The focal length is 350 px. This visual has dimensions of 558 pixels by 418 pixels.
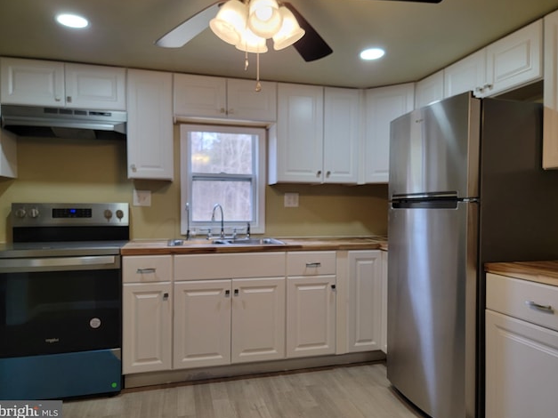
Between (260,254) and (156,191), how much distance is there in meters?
1.02

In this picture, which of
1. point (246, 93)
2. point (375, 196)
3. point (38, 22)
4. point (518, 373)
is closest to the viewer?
point (518, 373)

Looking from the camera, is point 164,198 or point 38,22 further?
point 164,198

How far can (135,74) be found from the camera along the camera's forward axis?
247 centimetres

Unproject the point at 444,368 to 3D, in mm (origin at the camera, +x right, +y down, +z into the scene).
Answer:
(852, 823, 1790)

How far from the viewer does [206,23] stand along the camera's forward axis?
1.46m

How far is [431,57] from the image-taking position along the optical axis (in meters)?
2.31

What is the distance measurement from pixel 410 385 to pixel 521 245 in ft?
3.28

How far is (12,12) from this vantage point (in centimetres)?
177

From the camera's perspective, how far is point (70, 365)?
209 cm

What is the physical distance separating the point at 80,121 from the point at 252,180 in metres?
1.33

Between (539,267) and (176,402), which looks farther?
(176,402)

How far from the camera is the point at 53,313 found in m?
2.08

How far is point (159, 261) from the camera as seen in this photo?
2248 mm

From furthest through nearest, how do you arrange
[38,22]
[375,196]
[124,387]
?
[375,196], [124,387], [38,22]

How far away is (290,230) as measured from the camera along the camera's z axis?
10.0 feet

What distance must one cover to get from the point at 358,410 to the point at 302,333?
0.62 m

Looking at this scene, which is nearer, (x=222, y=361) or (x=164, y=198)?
(x=222, y=361)

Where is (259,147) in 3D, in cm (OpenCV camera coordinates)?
(-17, -53, 296)

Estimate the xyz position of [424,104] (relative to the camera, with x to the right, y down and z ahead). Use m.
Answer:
(1.11, -0.80, 2.65)

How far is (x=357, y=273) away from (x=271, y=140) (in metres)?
1.26

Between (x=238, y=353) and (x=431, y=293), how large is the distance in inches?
51.7

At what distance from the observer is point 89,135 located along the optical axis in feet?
8.23
